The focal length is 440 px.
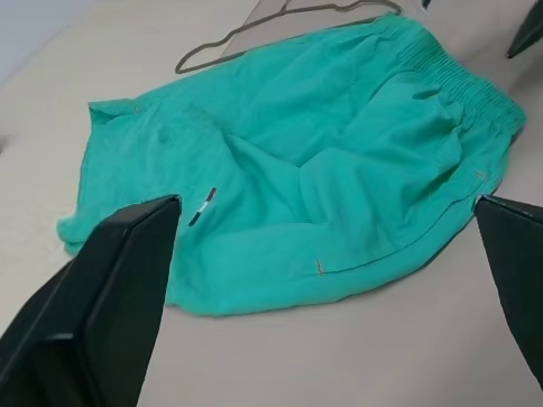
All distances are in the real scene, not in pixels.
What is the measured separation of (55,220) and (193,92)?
181mm

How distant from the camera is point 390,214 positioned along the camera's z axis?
26.5 cm

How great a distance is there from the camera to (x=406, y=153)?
28.3 cm

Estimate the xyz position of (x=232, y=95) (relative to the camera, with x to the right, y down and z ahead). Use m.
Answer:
(-0.038, -0.106, 0.428)

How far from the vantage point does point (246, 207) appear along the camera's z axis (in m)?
0.31

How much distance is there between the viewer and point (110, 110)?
473 mm

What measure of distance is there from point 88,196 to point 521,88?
1.215 ft

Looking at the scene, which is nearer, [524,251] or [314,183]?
[524,251]

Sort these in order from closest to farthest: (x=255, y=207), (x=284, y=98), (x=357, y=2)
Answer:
1. (x=255, y=207)
2. (x=284, y=98)
3. (x=357, y=2)

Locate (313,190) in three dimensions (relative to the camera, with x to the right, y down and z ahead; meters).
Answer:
(0.027, -0.009, 0.288)

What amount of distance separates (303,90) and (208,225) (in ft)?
0.51

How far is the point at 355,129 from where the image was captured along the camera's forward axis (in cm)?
32.2

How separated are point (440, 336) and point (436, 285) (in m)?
0.03

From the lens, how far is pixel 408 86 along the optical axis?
0.33m

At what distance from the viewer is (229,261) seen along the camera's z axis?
281 millimetres

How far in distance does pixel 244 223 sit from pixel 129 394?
0.23 m

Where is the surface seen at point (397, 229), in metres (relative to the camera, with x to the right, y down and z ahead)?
(0.075, 0.016, 0.260)

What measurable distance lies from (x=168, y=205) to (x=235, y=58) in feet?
1.45

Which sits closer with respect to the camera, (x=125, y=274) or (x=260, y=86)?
(x=125, y=274)

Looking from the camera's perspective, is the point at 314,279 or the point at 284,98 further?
the point at 284,98

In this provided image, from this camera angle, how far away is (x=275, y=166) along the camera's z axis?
1.050 feet

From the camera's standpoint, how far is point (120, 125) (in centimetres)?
46.5

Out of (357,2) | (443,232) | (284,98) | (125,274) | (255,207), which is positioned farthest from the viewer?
(357,2)
